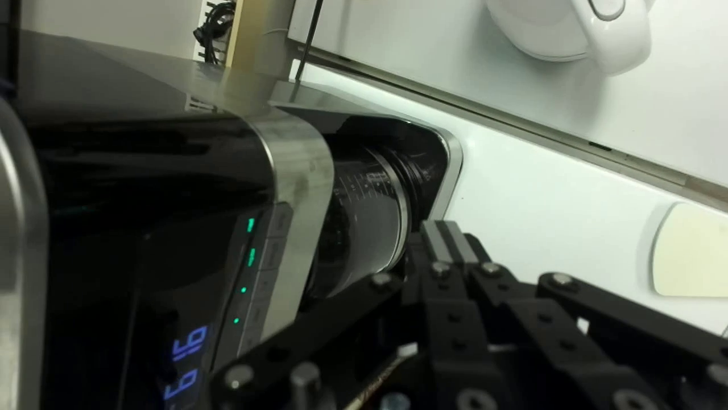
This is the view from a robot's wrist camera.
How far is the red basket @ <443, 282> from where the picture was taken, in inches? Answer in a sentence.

No red basket in view, so I can't say.

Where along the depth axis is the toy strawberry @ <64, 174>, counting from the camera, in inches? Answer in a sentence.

I can't see the toy strawberry here.

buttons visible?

Yes.

